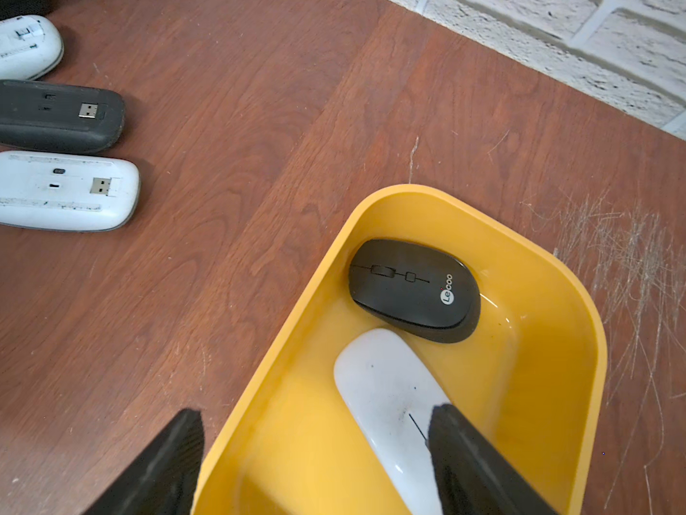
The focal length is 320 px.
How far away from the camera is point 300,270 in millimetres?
253

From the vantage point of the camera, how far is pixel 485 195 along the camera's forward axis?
30.8cm

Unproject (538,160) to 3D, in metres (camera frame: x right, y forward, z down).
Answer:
(0.192, 0.334, -0.091)

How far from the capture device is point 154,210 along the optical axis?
9.75 inches

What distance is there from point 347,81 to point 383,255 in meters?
0.189

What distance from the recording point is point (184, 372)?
216mm

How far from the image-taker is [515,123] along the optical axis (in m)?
0.347

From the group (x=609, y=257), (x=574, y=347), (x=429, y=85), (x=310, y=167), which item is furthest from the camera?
(x=429, y=85)

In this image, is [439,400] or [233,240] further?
[233,240]

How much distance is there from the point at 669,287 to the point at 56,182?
504 millimetres

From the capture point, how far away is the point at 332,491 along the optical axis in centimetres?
21.0

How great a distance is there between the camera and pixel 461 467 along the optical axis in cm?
8.7

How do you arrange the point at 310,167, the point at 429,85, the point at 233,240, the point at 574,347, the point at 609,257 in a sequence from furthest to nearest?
1. the point at 429,85
2. the point at 609,257
3. the point at 310,167
4. the point at 233,240
5. the point at 574,347

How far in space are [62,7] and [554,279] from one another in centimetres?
48.9

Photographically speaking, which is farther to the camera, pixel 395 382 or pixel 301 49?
pixel 301 49

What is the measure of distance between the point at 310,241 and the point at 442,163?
0.490ft

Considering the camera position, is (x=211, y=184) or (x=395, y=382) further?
(x=211, y=184)

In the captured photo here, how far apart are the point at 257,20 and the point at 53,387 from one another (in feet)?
1.173

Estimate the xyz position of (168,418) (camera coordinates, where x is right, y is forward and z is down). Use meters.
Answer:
(-0.114, 0.207, 0.097)

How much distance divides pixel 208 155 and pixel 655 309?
400 millimetres

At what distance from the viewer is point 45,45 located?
0.837 feet

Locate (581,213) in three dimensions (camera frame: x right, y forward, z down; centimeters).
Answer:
(22.0, 32.0, -3.9)

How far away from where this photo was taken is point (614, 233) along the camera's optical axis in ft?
1.046
